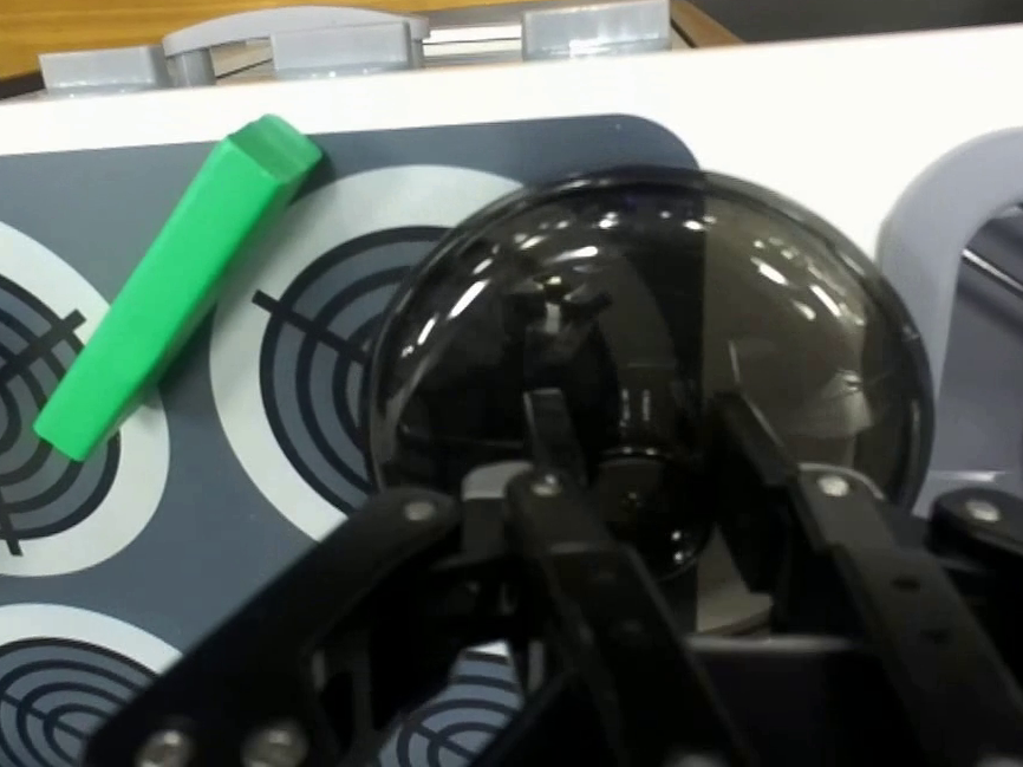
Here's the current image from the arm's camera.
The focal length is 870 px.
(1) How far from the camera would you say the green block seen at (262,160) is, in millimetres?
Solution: Around 171 millimetres.
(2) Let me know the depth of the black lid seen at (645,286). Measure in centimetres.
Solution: Around 18 centimetres.
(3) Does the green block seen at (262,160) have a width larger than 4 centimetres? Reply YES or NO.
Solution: NO.
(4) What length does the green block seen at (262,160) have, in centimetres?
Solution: Around 9 centimetres.
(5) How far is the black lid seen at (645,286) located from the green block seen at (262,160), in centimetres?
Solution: Around 8 centimetres.
